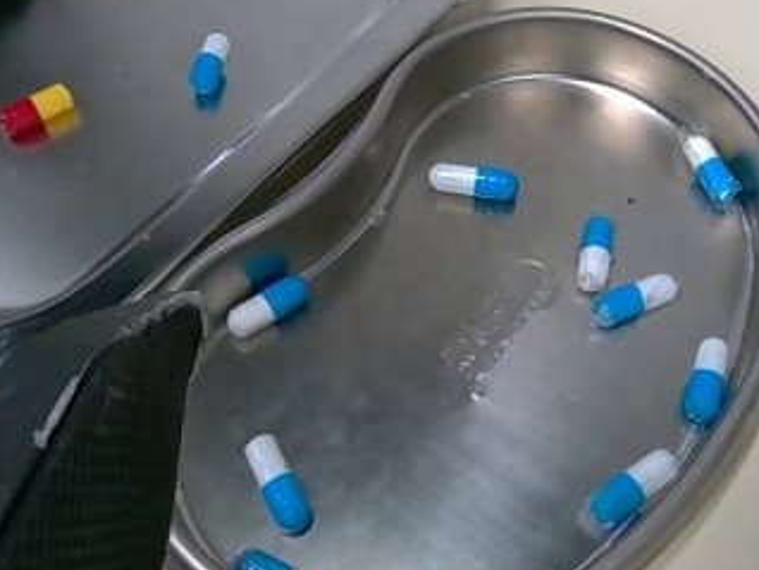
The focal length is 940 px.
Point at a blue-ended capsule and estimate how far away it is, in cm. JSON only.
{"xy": [285, 497], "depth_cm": 18.9}
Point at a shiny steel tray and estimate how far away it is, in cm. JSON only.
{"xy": [449, 406], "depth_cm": 20.7}
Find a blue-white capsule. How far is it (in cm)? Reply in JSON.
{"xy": [710, 373], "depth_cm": 20.6}
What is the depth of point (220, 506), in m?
0.189
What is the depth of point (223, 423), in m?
0.200
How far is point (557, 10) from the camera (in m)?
0.250
